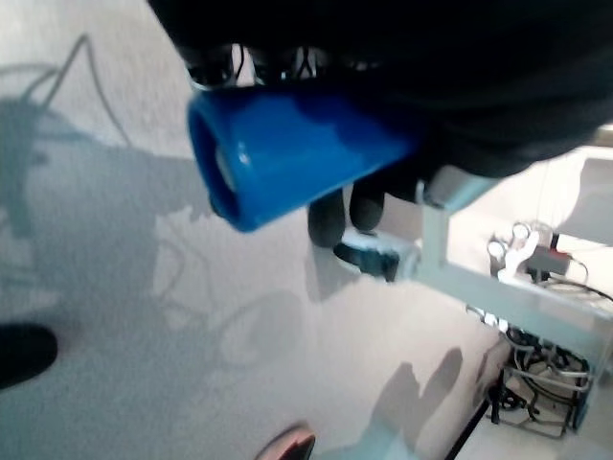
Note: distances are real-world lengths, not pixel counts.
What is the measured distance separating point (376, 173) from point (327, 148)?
4.1 centimetres

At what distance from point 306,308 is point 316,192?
457mm

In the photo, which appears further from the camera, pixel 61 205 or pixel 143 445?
pixel 143 445

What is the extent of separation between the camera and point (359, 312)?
614 mm

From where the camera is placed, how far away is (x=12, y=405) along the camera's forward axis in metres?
0.308

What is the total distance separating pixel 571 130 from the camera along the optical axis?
0.061 meters

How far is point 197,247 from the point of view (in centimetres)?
38.4

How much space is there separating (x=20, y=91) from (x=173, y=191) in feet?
0.487

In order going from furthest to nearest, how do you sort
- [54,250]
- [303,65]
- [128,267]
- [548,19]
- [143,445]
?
[143,445]
[128,267]
[54,250]
[303,65]
[548,19]

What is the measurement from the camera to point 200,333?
41.6 centimetres

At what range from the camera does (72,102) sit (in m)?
0.280

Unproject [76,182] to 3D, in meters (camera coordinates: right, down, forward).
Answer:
(-0.235, -0.063, 0.298)

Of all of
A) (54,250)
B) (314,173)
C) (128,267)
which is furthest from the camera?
(128,267)

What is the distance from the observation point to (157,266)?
363mm

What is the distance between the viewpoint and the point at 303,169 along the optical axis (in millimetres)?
77

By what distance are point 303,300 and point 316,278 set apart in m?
0.044

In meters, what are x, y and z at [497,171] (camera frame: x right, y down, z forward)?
(0.050, -0.020, 0.082)

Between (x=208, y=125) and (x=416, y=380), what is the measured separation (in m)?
0.919

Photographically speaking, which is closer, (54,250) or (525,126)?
(525,126)

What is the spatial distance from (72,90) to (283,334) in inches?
16.11

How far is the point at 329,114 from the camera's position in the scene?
3.16 inches

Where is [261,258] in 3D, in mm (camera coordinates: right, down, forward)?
(-76, 18, 442)

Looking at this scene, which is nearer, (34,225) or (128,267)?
(34,225)
